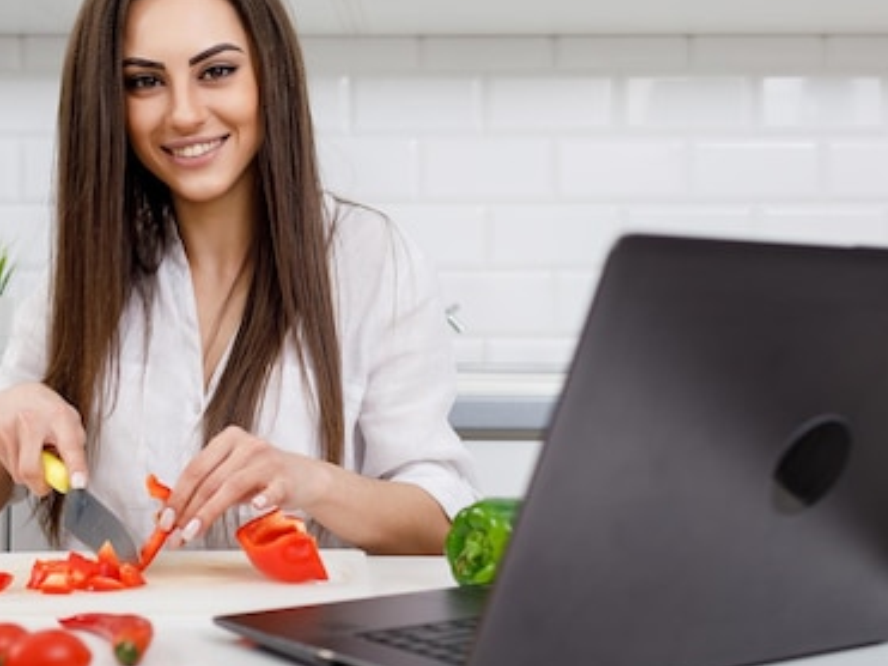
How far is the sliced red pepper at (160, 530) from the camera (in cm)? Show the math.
Endpoints: (155, 475), (143, 572)
Real size ≈ 7.4 cm
Size in the image = √((155 - 143)² + (572 - 475)²) = 98 px
Focal length ≈ 1560 px
Depth = focal length · real size / size in the image = 1560 · 7.4 / 98 = 117.8 cm
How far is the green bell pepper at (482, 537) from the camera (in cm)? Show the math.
Endpoints: (493, 497), (460, 586)
Real size ≈ 6.7 cm
Size in the image = √((493 - 460)² + (586 - 497)²) = 95 px
Depth = focal length · real size / size in the image = 1560 · 6.7 / 95 = 110.0 cm
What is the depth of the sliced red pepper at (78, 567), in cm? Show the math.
Endpoints: (25, 583), (145, 577)
Real size ≈ 8.6 cm
Size in the image = √((145 - 25)² + (583 - 577)²) = 120 px
Depth = focal length · real size / size in the image = 1560 · 8.6 / 120 = 111.8 cm
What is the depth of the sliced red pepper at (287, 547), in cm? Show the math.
Endpoints: (239, 545), (318, 545)
Real size ≈ 5.9 cm
Size in the image = 318 - 239 = 79 px
Depth = focal length · real size / size in the image = 1560 · 5.9 / 79 = 116.5 cm
